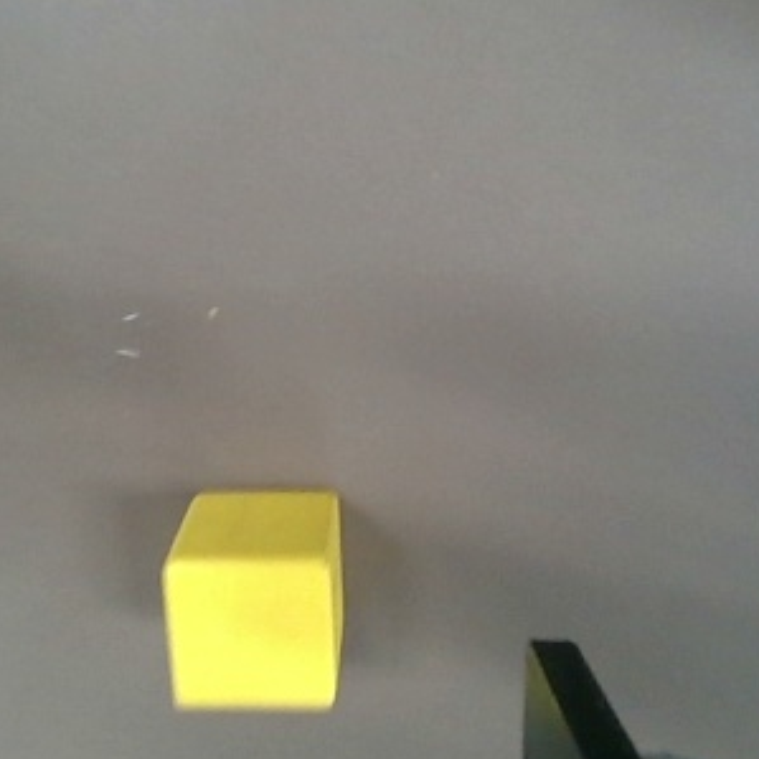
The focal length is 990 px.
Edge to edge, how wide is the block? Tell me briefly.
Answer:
Around 5.2cm, I'd say.
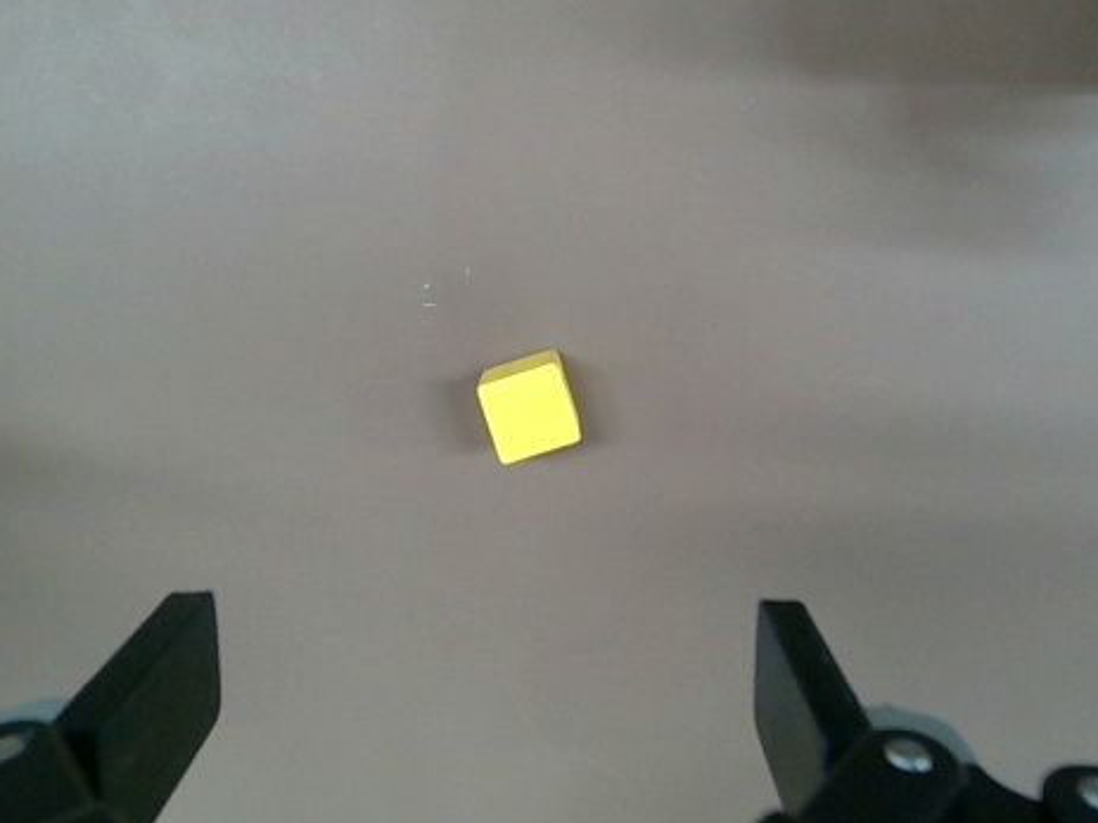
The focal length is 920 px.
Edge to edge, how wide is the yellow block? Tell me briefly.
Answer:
Around 5.1cm, I'd say.
